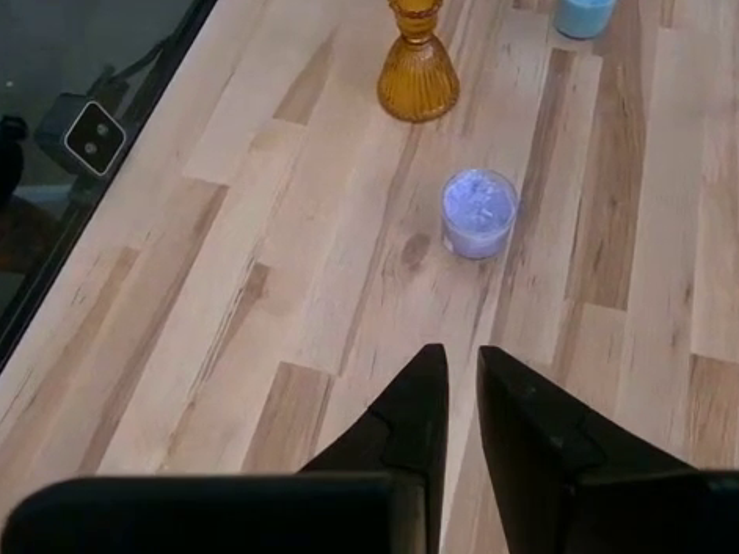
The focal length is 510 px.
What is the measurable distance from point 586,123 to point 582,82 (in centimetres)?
4.4

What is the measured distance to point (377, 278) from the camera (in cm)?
36.7

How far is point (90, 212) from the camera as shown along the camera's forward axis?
418 mm

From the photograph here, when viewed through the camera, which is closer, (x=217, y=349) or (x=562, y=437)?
(x=562, y=437)

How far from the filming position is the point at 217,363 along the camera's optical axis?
357 millimetres

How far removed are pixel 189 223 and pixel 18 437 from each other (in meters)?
0.180

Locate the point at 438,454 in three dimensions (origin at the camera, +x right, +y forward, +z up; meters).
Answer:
(0.010, 0.073, -0.026)

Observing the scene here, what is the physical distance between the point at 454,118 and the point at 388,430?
0.386 m

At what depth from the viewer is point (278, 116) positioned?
43.6cm

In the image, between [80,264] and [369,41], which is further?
[369,41]

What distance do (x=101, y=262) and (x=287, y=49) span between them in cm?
24.2

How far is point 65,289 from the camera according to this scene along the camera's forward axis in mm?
394

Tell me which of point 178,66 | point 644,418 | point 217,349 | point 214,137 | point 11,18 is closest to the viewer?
point 644,418

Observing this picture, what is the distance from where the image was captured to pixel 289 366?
35.0cm

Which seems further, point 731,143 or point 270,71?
point 270,71

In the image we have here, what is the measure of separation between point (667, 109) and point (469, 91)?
16.5 centimetres

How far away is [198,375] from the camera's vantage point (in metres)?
0.355

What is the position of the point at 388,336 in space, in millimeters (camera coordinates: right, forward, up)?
(14, 349, -41)

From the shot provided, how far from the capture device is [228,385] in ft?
1.148

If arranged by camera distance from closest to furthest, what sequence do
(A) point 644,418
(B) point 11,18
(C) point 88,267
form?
(A) point 644,418
(C) point 88,267
(B) point 11,18

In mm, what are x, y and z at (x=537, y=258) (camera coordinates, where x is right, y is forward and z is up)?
(123, 358, 14)

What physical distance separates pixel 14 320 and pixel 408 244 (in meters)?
0.289

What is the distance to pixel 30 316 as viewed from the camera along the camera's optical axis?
1.273 feet
